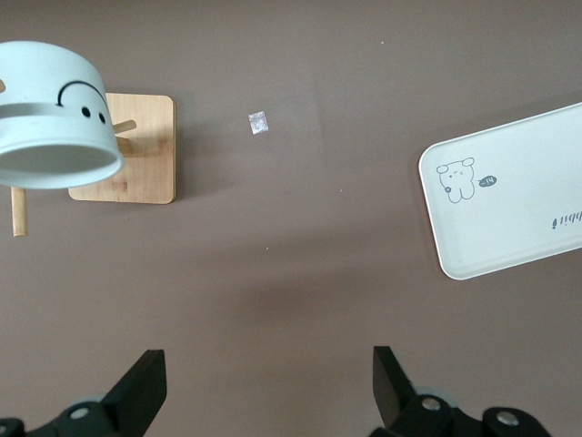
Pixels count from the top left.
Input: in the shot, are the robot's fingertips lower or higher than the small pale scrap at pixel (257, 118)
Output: lower
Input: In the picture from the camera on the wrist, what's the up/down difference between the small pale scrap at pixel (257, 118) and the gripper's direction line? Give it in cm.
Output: up 18.5 cm
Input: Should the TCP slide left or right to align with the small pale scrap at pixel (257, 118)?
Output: left
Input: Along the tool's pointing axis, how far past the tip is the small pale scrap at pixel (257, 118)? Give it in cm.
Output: 38.4 cm
